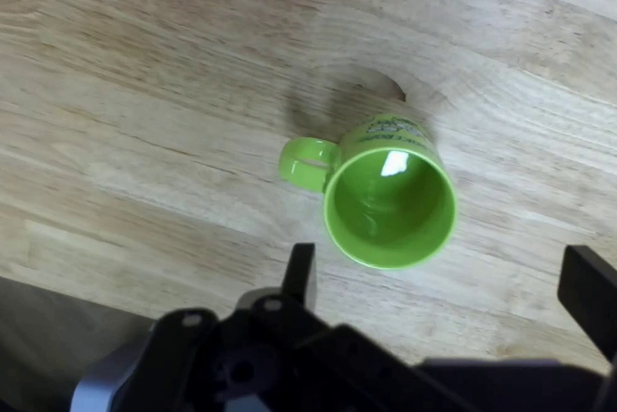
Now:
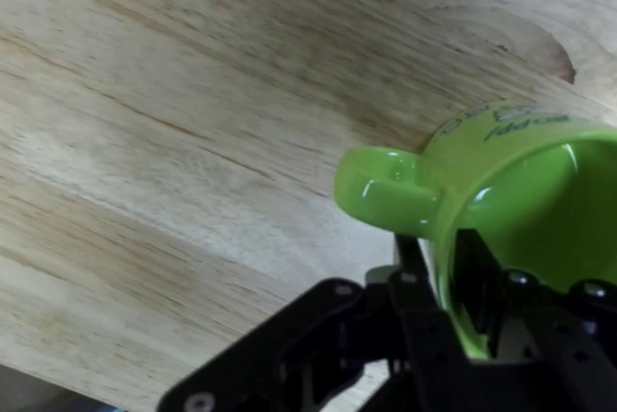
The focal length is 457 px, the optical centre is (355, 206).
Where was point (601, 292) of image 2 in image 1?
on the gripper
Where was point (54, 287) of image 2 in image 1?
[119, 252]
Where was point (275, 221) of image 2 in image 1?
[243, 200]
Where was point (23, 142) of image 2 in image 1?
[90, 168]
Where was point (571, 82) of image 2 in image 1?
[404, 100]
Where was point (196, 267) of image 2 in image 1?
[201, 232]
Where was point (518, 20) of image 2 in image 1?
[365, 69]
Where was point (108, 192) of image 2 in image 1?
[143, 193]
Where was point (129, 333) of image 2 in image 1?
[167, 275]
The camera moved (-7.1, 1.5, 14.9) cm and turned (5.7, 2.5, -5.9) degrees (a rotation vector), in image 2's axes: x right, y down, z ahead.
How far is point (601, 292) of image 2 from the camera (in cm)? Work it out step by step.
In image 1: it moves with the camera, so can't triangulate
Estimated depth ≈ 11.9 cm
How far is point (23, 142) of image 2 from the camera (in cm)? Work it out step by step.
In image 1: (90, 168)
Lens distortion: small
Corrected for the turn = (90, 168) rotated by (-5.7, -2.5, 5.9) degrees = (68, 184)
Parallax in x = 68 - 23 = 45 px
Pixels from centre = 68 - 355 = -287 px
Depth = (focal length · move right - pixels from centre · move ahead) / parallax = (457 · (-7.1) - (-287) · 14.9) / 45 = (-3244.7 - (-4276.3)) / 45 = 1031.6 / 45 = 22.9 cm
